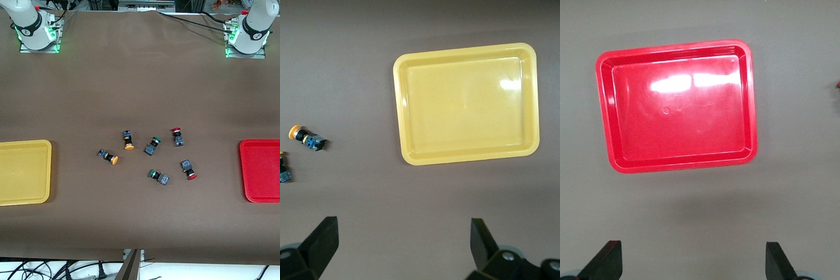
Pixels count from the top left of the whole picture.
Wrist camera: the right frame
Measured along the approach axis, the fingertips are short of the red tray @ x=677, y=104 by 0.400 m.
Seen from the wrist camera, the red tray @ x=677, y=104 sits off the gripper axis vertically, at 0.140 m up.
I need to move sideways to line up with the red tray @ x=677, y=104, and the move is 0.064 m to the left.
